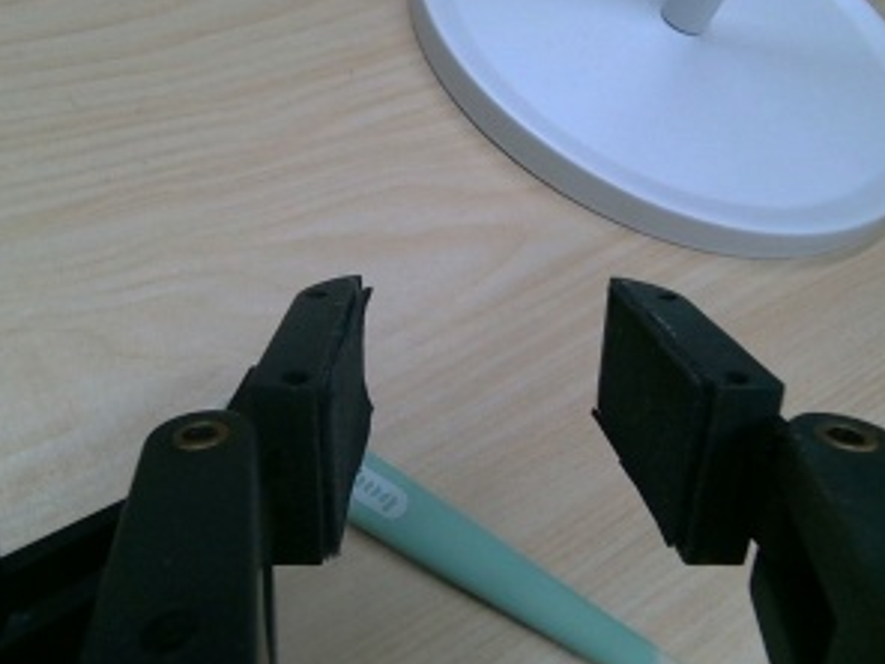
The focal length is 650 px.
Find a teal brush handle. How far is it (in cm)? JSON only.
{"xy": [402, 512], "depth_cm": 13.7}
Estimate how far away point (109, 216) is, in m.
0.165
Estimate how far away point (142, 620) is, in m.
0.050
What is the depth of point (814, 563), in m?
0.065
